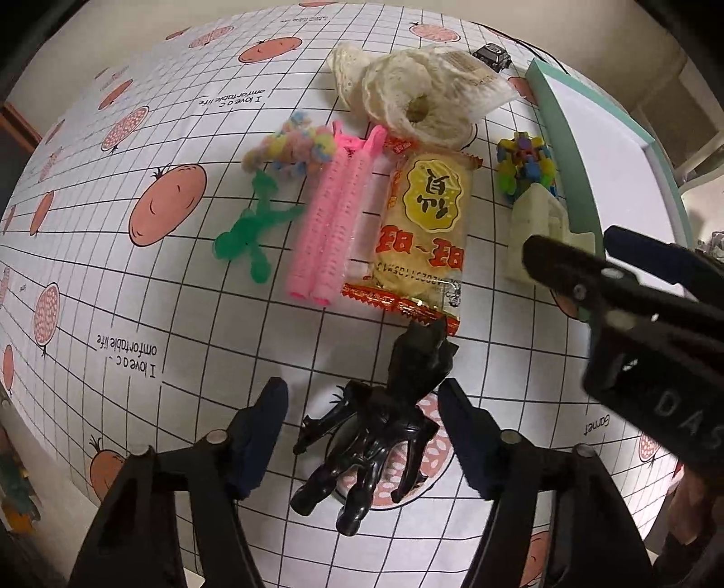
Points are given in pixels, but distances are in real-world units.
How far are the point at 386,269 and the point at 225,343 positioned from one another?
0.324 ft

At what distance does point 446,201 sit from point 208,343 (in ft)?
0.523

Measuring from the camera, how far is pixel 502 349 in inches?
5.76

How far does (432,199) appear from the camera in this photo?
142 millimetres

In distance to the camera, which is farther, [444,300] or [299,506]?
[444,300]

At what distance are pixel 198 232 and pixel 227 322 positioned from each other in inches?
2.60

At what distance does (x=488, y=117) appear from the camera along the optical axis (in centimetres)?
17.7

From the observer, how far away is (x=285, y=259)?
0.500 feet

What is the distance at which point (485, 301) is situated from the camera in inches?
5.94

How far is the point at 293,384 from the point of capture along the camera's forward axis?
14.1cm

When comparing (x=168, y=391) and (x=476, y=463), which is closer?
(x=476, y=463)

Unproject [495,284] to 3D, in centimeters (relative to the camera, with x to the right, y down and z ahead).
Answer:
(8.0, -1.4, 15.3)

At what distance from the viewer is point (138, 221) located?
15.6 cm

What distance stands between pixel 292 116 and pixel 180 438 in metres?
0.241

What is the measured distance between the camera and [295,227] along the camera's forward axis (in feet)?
0.511

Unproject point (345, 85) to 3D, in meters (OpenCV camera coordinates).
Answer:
(-0.012, -0.161, 0.153)

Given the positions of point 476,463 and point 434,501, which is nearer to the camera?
point 476,463

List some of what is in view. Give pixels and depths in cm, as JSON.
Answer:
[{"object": "pink roller", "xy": [326, 215], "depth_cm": 13.9}, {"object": "cream clip", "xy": [538, 226], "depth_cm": 13.6}, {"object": "yellow snack packet", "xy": [421, 235], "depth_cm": 13.9}]
